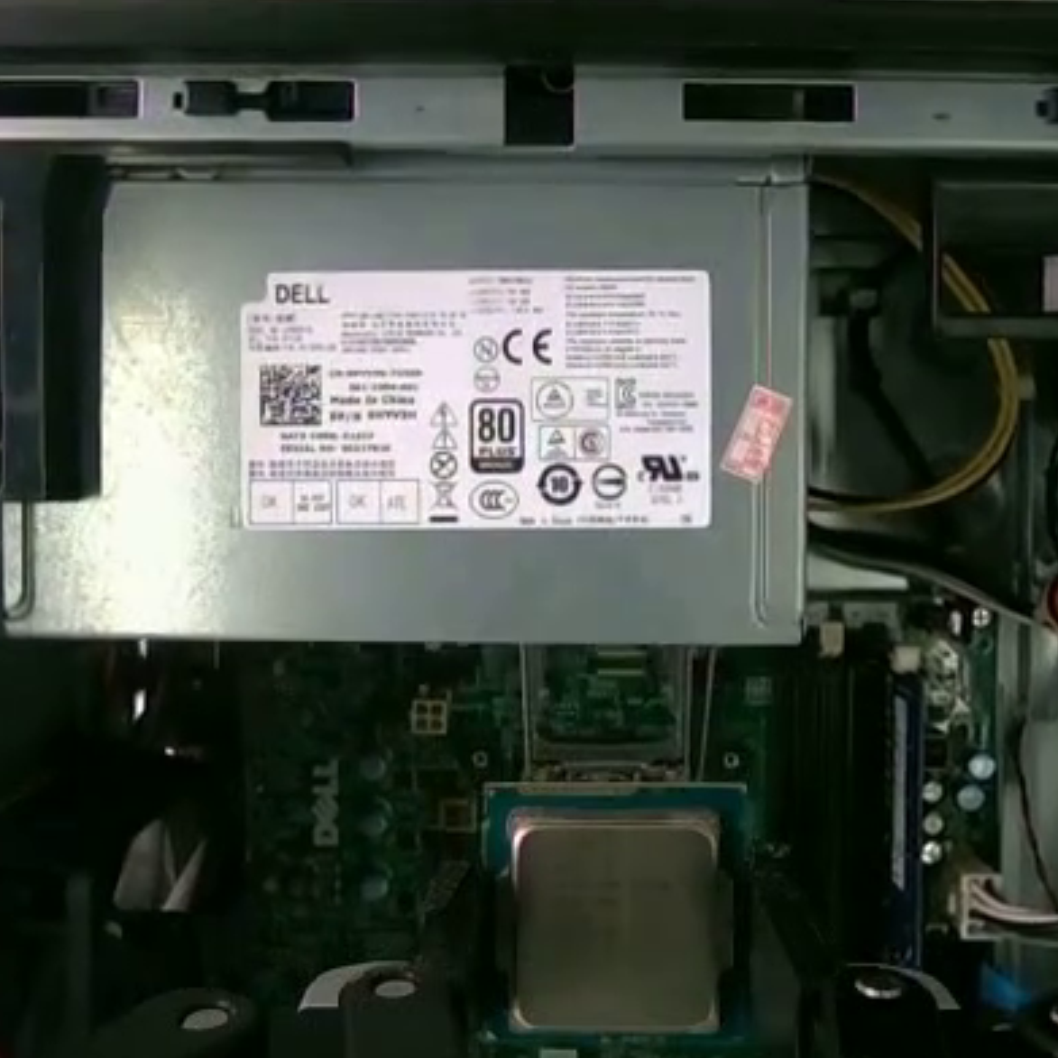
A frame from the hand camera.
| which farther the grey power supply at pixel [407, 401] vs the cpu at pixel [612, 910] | grey power supply |
